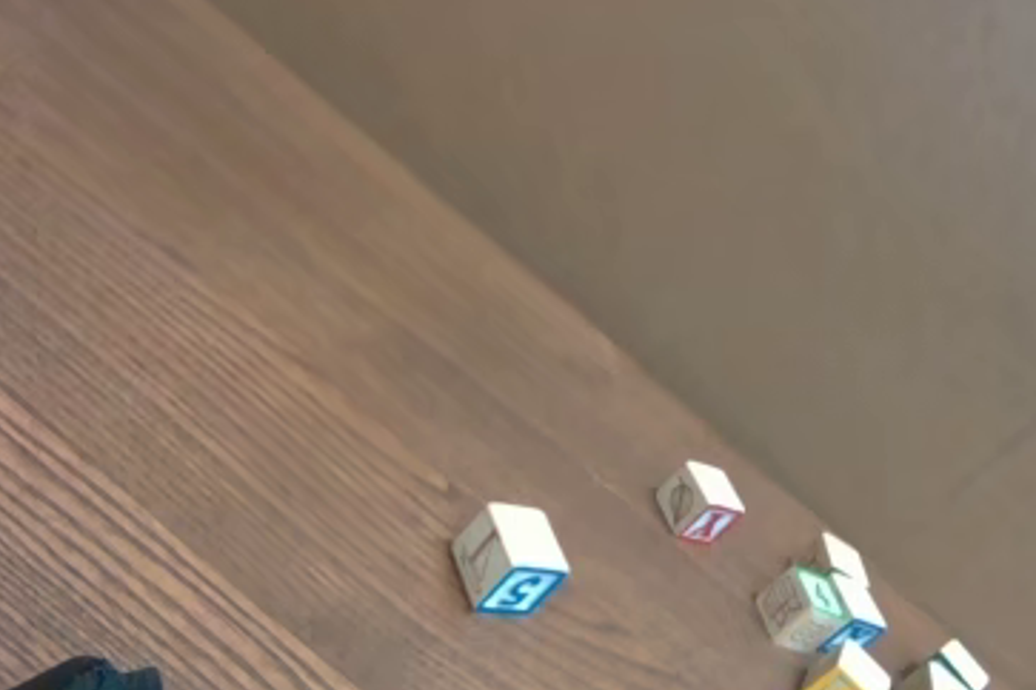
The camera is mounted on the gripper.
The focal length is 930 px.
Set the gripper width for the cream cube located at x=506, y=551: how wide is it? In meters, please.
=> Maybe 0.038 meters.
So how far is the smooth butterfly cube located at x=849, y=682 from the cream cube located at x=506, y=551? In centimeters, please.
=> 20.1 centimeters or so.
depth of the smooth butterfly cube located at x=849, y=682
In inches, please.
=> Maybe 17.5 inches.
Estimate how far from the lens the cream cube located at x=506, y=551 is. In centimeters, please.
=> Looks like 34.7 centimeters.
